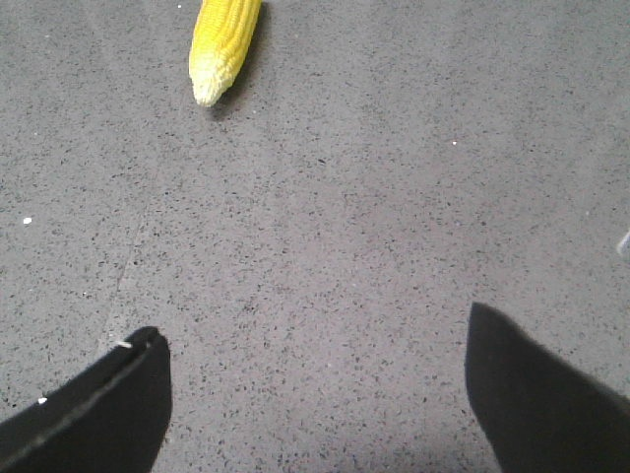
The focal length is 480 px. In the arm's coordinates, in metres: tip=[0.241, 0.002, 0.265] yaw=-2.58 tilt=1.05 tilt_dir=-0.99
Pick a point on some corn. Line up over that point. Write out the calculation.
Corn: at (226, 22)
Where the gripper would land: below the picture
Gap right in the picture ≈ -0.079 m
Gap up in the picture ≈ 0.349 m
Picture right, in the arm's axes = (cos(yaw), sin(yaw)) = (cos(-2.58), sin(-2.58)) = (-0.846, -0.533)
Picture up, in the arm's axes = (-sin(yaw), cos(yaw)) = (0.533, -0.846)
Move = gap right * picture right + gap up * picture up = -0.079 * (-0.846, -0.533) + 0.349 * (0.533, -0.846) = (0.253, -0.253) m
Goal = tip + move = (0.241, 0.002) + (0.253, -0.253) = (0.494, -0.251) m
Distance to move = sqrt(0.253^2 + (-0.253)^2) = 0.358 m
Lined up before moving (within 0.02 m)? 0.358 >= 0.02, so no
